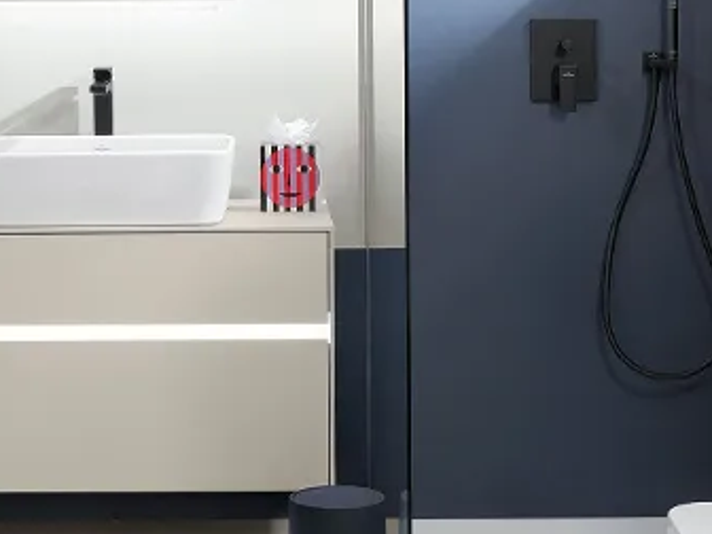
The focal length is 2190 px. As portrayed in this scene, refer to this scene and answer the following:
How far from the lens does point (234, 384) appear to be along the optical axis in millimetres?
4841

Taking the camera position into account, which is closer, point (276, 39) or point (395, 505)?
point (395, 505)

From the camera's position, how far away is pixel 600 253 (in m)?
5.24

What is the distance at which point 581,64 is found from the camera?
519 centimetres

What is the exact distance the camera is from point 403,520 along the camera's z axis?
4067 millimetres

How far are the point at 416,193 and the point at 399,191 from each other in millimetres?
1141

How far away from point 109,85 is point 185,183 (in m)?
0.45

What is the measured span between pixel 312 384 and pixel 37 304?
0.63 m

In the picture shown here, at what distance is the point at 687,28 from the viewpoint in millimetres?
5195

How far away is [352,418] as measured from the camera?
527cm

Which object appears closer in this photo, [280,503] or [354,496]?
[354,496]

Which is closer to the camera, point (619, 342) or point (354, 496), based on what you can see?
point (354, 496)

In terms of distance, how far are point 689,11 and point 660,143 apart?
32cm

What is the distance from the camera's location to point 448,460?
5318 mm

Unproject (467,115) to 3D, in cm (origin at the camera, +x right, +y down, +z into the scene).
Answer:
(26, -36, 522)

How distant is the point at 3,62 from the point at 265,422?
1.09 meters

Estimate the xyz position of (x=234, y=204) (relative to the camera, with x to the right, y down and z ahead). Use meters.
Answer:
(-0.29, -0.15, 5.17)

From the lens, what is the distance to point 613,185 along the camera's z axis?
5231 millimetres

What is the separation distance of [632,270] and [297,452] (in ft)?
3.16

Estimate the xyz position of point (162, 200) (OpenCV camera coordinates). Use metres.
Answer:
(-0.42, -0.15, 4.78)

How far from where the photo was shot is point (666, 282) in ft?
17.2
